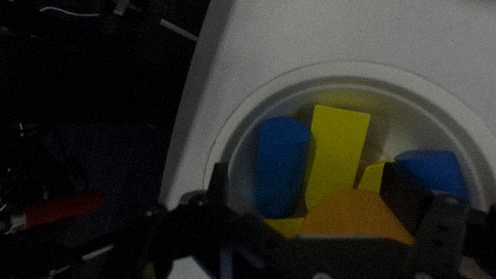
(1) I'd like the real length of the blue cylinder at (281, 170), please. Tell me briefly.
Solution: I'd say 6 cm.
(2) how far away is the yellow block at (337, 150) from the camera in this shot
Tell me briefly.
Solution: 17 cm, roughly.
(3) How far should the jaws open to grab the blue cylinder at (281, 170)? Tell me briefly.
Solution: Probably around 3 cm.
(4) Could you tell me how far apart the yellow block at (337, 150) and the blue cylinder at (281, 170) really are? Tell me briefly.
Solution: About 4 cm.
